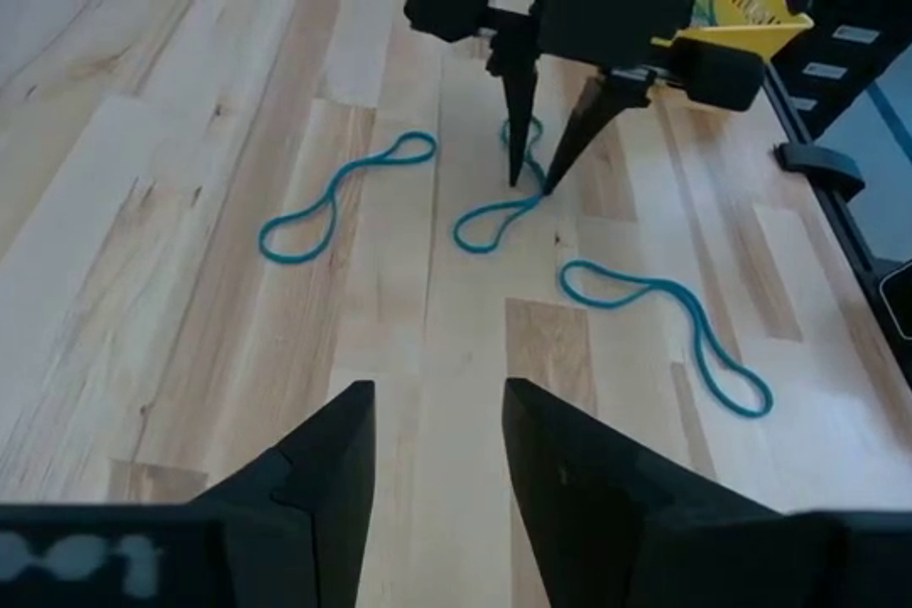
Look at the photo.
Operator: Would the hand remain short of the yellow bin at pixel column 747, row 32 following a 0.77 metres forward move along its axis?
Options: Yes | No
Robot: No
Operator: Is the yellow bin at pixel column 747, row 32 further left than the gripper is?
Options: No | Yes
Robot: No
